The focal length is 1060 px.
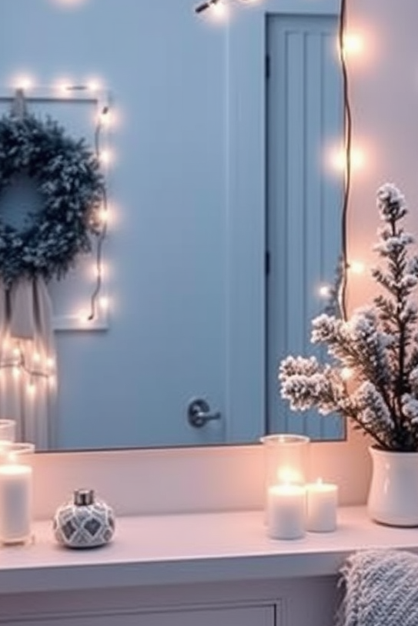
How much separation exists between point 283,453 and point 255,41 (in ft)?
3.11

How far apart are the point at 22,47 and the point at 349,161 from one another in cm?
80

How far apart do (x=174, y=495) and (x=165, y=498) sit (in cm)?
2

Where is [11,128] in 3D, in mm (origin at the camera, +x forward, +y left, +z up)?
(2356, 439, 412)

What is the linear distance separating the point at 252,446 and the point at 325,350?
28cm

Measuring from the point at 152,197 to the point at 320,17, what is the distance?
58 centimetres

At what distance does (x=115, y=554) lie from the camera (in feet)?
7.28

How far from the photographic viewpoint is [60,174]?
7.83 ft

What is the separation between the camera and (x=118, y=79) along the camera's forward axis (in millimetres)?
2396

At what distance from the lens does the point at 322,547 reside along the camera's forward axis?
2.27 meters

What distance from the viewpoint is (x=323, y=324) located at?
2369mm

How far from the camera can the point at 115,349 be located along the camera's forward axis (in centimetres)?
244

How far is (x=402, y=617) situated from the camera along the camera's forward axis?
2104 millimetres

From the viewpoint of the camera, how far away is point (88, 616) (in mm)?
2281

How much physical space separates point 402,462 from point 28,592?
0.85m

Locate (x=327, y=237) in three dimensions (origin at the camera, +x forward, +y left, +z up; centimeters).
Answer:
(249, -28, 18)

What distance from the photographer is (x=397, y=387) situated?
7.77 feet

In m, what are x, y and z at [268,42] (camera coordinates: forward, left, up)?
(2.44, -0.14, 0.63)
